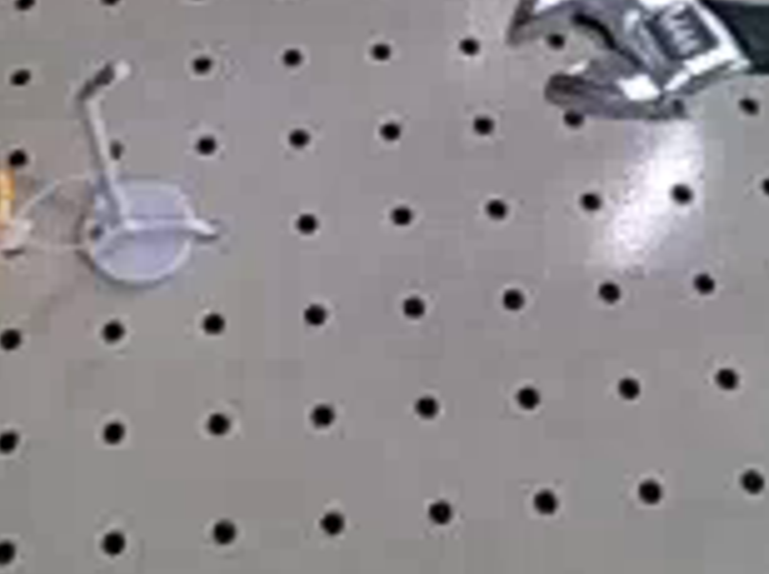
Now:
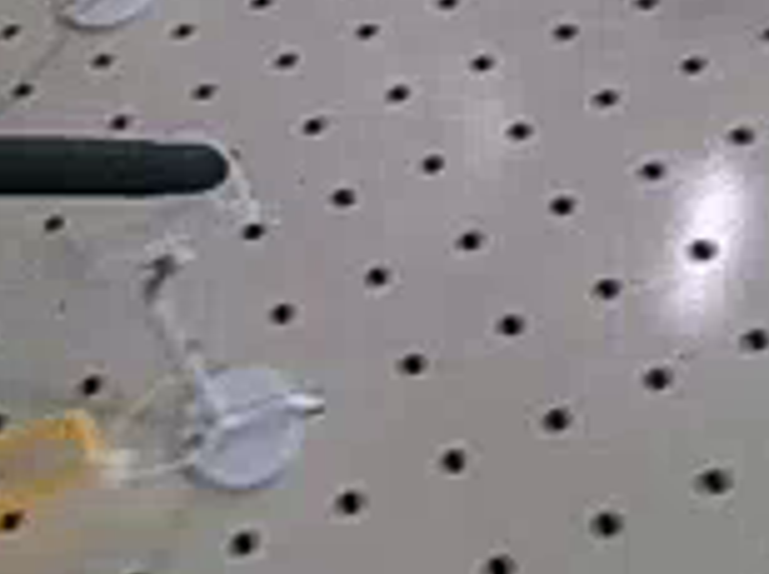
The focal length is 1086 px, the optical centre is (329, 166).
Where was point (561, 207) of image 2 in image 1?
[483, 126]
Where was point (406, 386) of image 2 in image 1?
[295, 241]
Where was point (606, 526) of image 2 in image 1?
[426, 408]
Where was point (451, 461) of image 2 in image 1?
[313, 315]
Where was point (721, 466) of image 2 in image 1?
[538, 386]
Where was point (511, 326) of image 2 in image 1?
[402, 217]
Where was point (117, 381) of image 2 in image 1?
[40, 161]
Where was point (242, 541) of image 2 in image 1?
[112, 329]
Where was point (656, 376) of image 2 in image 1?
[513, 296]
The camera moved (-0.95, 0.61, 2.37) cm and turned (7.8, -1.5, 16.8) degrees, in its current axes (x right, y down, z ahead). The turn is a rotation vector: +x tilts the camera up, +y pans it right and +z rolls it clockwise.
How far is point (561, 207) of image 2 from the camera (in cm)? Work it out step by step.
In image 1: (483, 126)
Lens distortion: small
With the camera's turn undone = (483, 126) rotated by (-7.8, 1.5, -16.8) degrees = (515, 225)
Parallax in x = 515 - 561 = -46 px
Pixels from centre = 515 - 329 = 186 px
Depth = (focal length * move right - pixels from centre * move ahead) / parallax = (1086 * (-0.95) - 186 * 2.37) / (-46) = (-1031.7 - 440.82) / (-46) = -1472.52 / (-46) = 32.0 cm
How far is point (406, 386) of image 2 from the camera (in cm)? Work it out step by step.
In image 1: (295, 241)
Lens distortion: small
With the camera's turn undone = (295, 241) rotated by (-7.8, 1.5, -16.8) degrees = (368, 392)
Parallax in x = 368 - 406 = -38 px
Pixels from centre = 368 - 329 = 39 px
Depth = (focal length * move right - pixels from centre * move ahead) / parallax = (1086 * (-0.95) - 39 * 2.37) / (-38) = (-1031.7 - 92.43) / (-38) = -1124.13 / (-38) = 29.6 cm
